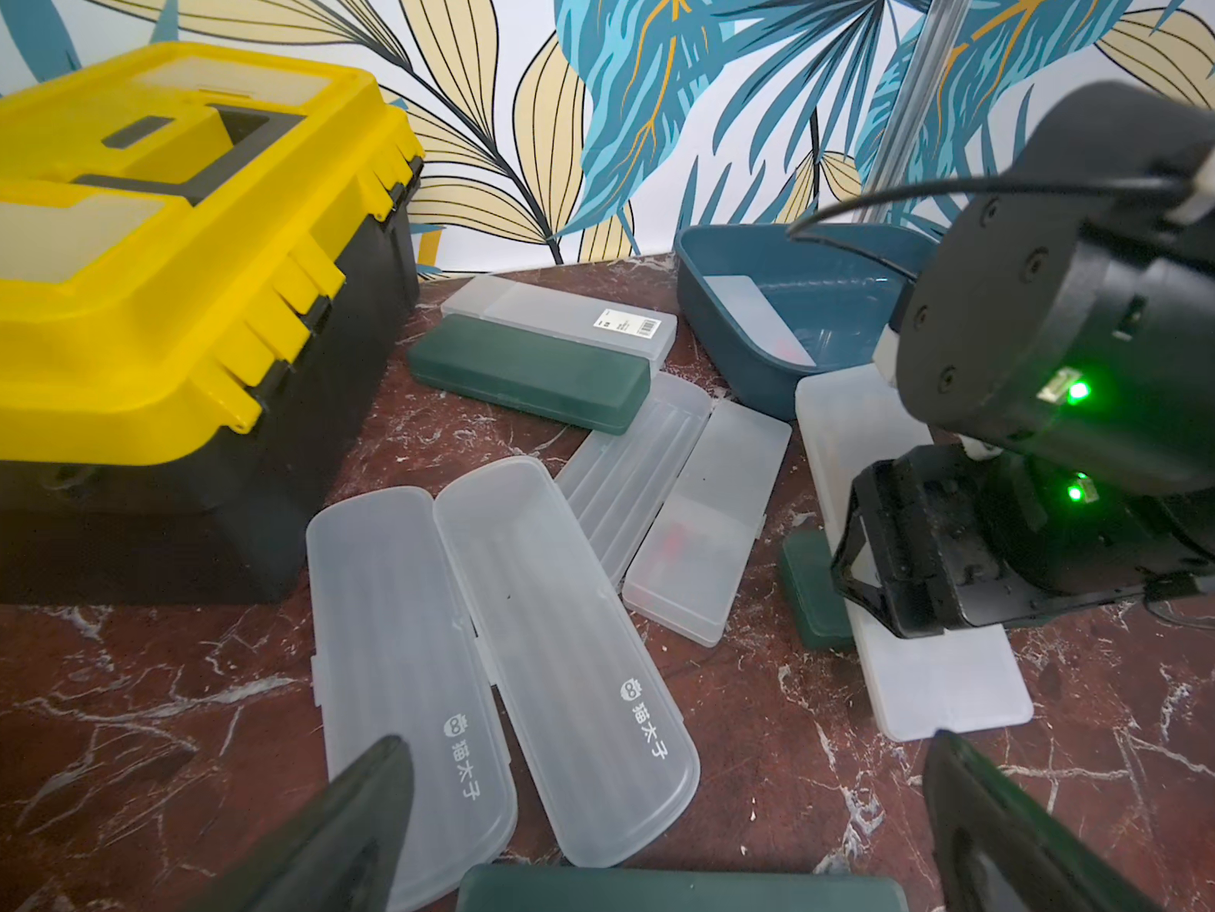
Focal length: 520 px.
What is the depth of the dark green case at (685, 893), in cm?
22.8
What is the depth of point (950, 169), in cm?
74.8
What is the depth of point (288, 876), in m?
0.065
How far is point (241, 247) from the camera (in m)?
0.245
